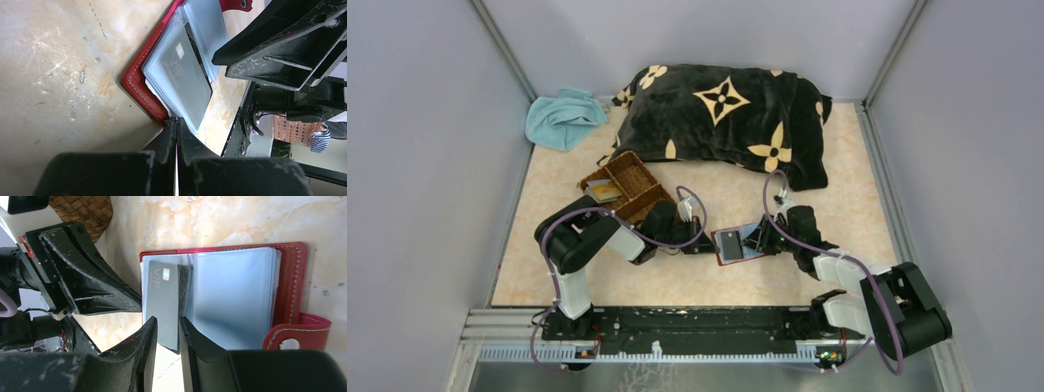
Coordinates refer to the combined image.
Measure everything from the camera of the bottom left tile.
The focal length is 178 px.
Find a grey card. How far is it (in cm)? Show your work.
Location: (164, 297)
Edges: (160, 262), (160, 344)
Apparent size = 344 - 262 = 82 px
Real size ≈ 8.5 cm
Depth = focal length * real size / apparent size = 178 * 8.5 / 82 = 18.5 cm
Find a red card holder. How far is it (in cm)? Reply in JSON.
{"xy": [292, 277], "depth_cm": 10.5}
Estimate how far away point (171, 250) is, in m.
0.177
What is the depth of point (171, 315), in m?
0.169
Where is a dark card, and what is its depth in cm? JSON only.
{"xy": [186, 290], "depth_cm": 15.7}
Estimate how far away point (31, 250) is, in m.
0.167
